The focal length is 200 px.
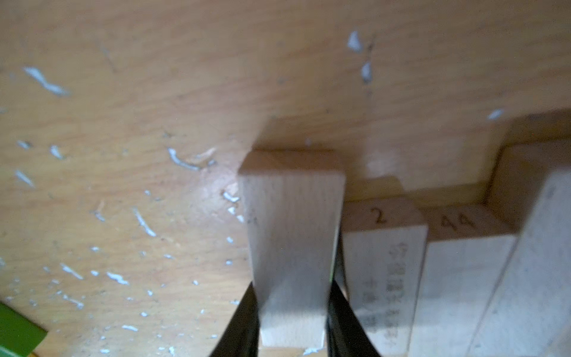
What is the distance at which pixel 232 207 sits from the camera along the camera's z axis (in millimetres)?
74

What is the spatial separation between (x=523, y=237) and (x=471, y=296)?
0.94 inches

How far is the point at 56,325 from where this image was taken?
0.131 metres

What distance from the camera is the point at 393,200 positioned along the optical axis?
0.067 metres

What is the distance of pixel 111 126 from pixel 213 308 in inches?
3.62

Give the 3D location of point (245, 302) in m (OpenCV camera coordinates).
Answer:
(-0.016, 0.046, 0.078)

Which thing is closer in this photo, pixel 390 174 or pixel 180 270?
pixel 390 174

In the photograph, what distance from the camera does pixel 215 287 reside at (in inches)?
3.83

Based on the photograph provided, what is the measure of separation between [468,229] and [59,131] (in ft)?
0.433

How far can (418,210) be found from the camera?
2.39 inches

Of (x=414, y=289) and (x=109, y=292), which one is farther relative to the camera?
(x=109, y=292)

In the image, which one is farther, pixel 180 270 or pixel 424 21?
pixel 180 270

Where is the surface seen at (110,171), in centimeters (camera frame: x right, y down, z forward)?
(-6.3, -0.2, 7.1)

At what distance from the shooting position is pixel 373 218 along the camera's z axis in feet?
0.200

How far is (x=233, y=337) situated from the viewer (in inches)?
2.49

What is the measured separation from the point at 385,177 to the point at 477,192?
30 millimetres

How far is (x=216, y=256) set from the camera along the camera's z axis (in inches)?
3.42

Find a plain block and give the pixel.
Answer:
(292,222)
